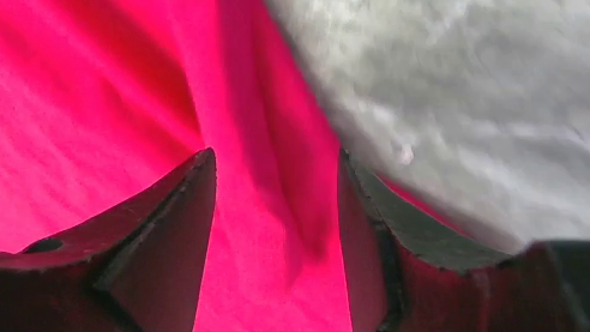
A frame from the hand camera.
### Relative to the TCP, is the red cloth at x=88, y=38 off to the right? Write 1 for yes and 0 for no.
0

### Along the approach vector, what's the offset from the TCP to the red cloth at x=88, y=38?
Approx. 6.8 centimetres.

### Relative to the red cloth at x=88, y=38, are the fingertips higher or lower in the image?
Lower.

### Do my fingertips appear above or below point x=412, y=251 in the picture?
Above.

